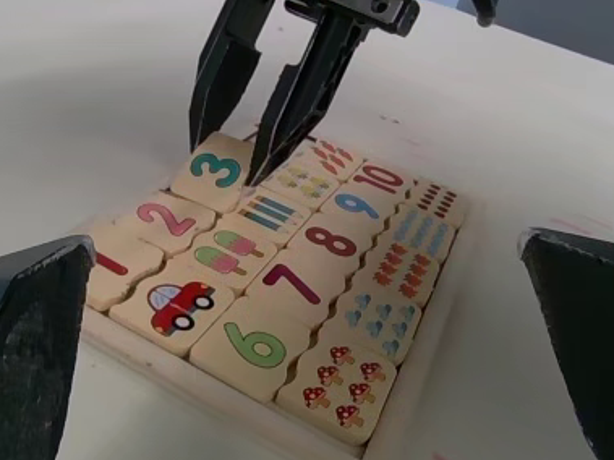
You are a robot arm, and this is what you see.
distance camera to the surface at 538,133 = 46 cm.
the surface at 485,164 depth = 39 cm.
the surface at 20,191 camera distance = 23 cm.
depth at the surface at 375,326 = 22 cm.
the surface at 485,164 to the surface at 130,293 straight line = 25 cm.
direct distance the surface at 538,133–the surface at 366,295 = 29 cm.
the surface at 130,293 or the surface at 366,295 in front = The surface at 130,293.
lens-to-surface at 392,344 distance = 22 cm.
